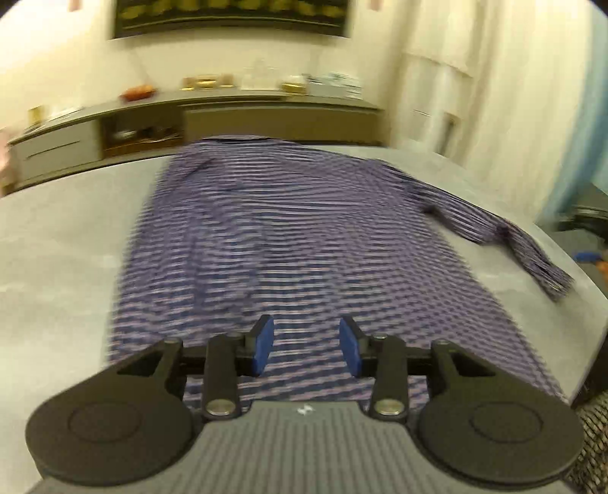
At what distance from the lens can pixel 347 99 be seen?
167.1cm

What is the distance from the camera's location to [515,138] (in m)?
1.333

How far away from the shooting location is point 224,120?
131.0 centimetres

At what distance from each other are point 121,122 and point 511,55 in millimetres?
2395

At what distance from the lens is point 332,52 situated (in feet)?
4.961

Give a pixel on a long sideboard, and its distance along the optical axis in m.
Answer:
[265, 113], 1.377 m

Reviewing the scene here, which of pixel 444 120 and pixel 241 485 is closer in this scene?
pixel 241 485

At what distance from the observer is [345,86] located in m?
1.668

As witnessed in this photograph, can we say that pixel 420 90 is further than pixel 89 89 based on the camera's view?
Yes

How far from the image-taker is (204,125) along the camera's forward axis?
4.214 ft

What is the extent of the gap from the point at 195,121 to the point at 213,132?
12.1cm

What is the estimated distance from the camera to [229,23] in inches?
44.70

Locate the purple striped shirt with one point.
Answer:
(288,243)

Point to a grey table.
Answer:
[57, 243]

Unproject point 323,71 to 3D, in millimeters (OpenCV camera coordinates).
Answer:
(114, -1247, 1597)

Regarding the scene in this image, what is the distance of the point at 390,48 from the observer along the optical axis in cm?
158.3

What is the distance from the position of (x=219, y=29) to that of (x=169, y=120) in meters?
0.618

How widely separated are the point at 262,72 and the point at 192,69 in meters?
0.420

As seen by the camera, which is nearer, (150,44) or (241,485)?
(241,485)

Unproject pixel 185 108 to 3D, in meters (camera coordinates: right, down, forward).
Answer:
(-0.620, -0.774, 1.219)
